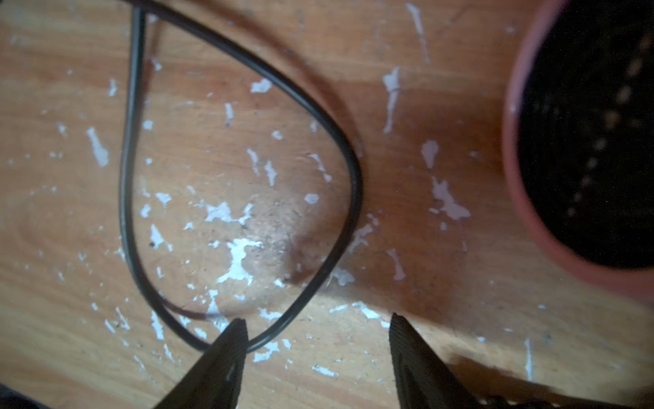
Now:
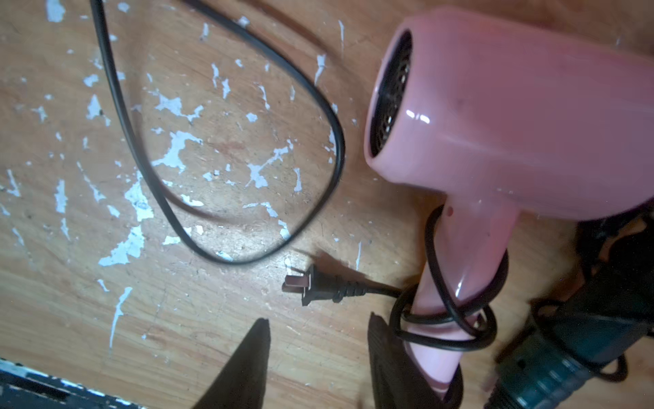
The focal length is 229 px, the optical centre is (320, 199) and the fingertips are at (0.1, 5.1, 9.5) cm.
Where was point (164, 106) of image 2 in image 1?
[213, 216]
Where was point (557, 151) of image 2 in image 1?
out of view
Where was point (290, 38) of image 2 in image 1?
[336, 71]
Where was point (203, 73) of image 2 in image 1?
[240, 165]
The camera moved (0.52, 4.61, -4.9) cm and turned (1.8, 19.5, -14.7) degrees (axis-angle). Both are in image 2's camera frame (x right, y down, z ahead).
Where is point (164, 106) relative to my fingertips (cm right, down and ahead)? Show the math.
In image 1: (213, 216)
Lens distortion: small, but non-square pixels can throw off triangulation
Estimated depth ≈ 14.2 cm
Right of the camera ≈ -9.6 cm
Down from the camera ≈ -5.4 cm
Offset = (right, down, depth) − fingertips = (-9.6, -5.4, 14.2) − (0.1, 5.1, 9.5) = (-9.7, -10.5, 4.7) cm
Between the fingers? no
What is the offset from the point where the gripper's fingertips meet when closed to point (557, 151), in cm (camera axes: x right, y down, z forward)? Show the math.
In image 1: out of view, so can't triangulate
Estimated depth ≈ 8.9 cm
Right of the camera ≈ 9.3 cm
Down from the camera ≈ -1.7 cm
Offset = (right, down, depth) − fingertips = (9.3, -1.7, 8.9) − (0.1, 5.1, 9.5) = (9.2, -6.8, -0.6) cm
Between the fingers? no
